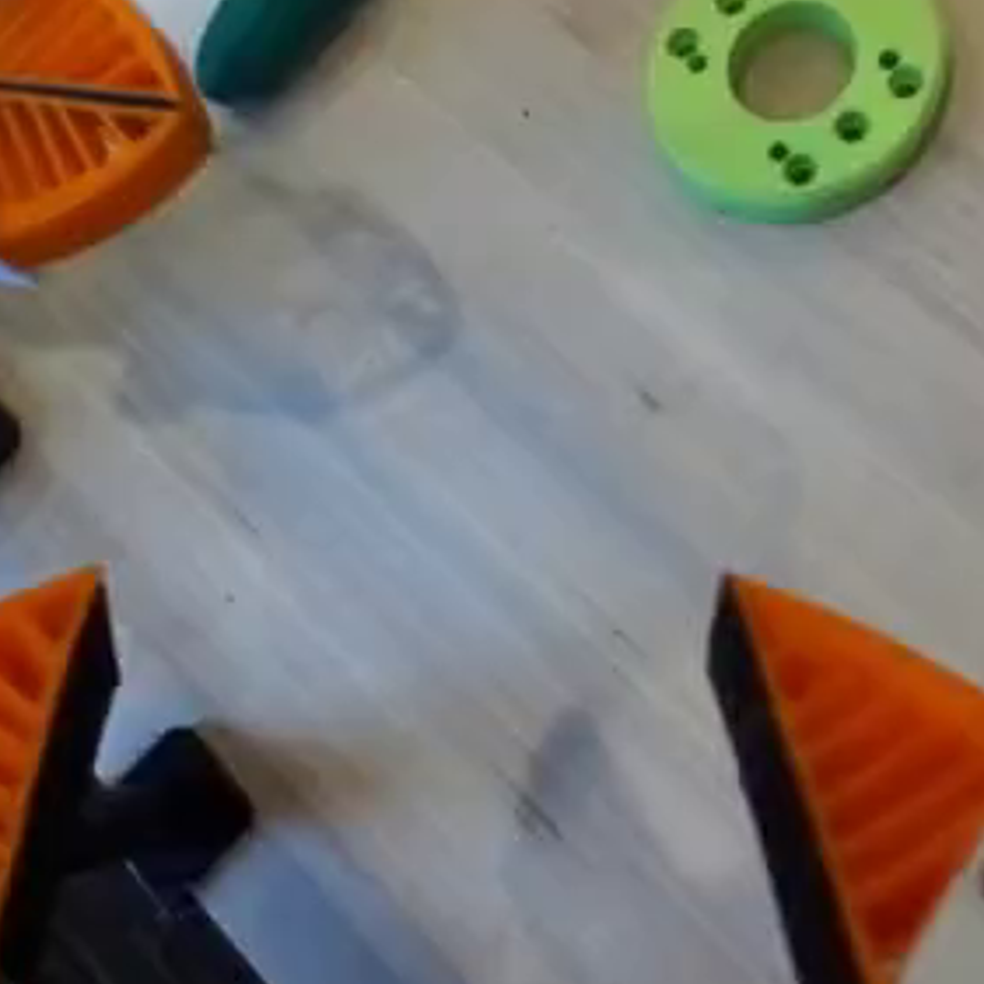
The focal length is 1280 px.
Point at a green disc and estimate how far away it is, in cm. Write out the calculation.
Location: (775, 169)
Edge pixels: (646, 82), (947, 82)
Size in pixels = 947 - 646 = 301 px
True size ≈ 8.9 cm
Distance = focal length · true size / size in pixels = 1280 · 8.9 / 301 = 37.8 cm
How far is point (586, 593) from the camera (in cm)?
42.3
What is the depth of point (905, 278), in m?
0.396
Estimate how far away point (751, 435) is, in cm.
40.9
